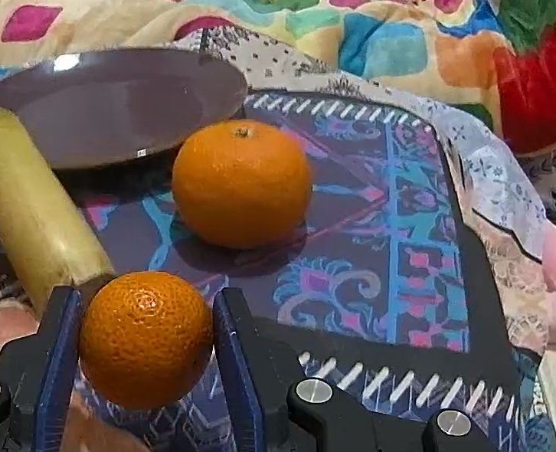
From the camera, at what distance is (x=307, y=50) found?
0.550 m

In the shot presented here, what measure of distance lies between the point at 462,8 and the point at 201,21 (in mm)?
504

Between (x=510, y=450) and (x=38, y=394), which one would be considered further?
(x=510, y=450)

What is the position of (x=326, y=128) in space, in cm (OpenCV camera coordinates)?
(3.3, -6.2, 30.4)

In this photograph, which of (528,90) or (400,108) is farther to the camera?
(528,90)

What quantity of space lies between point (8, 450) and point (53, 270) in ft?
0.318

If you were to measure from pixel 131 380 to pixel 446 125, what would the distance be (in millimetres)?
493

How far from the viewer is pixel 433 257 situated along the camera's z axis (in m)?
0.213

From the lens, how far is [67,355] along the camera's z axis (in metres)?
0.090

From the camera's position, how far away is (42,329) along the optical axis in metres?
0.090

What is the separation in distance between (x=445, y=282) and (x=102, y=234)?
0.519 feet

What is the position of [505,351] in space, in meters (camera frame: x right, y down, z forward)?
(0.100, 0.053, 0.180)

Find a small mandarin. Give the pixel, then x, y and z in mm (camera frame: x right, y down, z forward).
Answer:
(145, 338), at (-29, 26, 103)

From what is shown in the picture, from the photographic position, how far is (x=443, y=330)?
0.181m

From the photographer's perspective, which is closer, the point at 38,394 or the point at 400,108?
the point at 38,394

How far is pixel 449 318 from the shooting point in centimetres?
18.7

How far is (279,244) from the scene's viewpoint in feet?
0.712

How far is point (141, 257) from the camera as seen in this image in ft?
0.661
